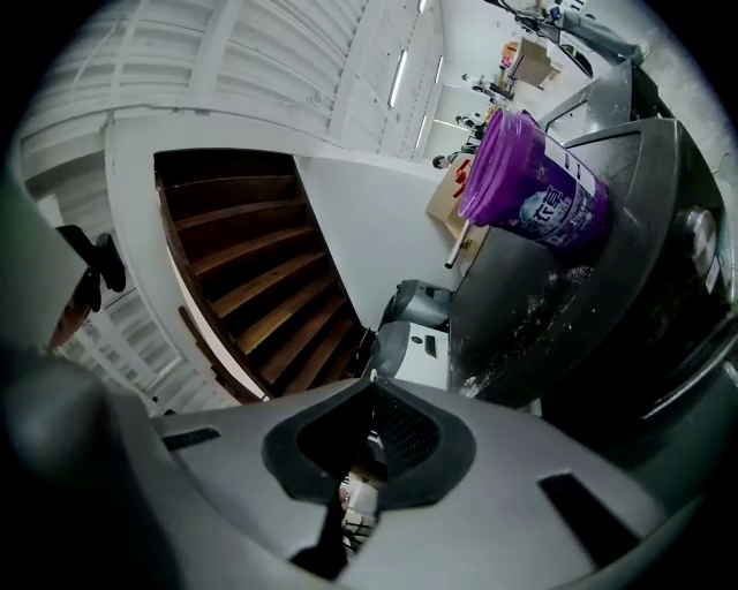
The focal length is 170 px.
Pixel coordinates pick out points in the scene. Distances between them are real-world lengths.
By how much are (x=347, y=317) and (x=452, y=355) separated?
166.5 cm

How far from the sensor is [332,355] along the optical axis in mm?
1659

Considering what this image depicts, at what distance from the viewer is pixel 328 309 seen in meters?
1.724

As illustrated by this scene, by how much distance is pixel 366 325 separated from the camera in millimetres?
2123

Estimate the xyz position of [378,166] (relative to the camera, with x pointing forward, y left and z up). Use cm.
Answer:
(130.7, -4.6, 108.7)

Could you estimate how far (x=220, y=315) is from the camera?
32.32 inches

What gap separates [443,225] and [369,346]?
1.198m

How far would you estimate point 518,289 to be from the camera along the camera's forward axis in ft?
0.891

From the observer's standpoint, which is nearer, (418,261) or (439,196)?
(439,196)

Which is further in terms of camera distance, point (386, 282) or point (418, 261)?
point (386, 282)

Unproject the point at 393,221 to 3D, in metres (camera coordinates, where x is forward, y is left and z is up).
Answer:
(1.488, -0.182, 0.635)

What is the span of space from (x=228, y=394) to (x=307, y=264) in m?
1.502

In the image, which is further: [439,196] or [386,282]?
[386,282]

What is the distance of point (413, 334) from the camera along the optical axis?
752 mm

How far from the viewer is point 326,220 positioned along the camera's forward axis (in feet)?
5.373

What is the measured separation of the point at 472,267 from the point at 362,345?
528mm

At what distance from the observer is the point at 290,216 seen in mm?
1415
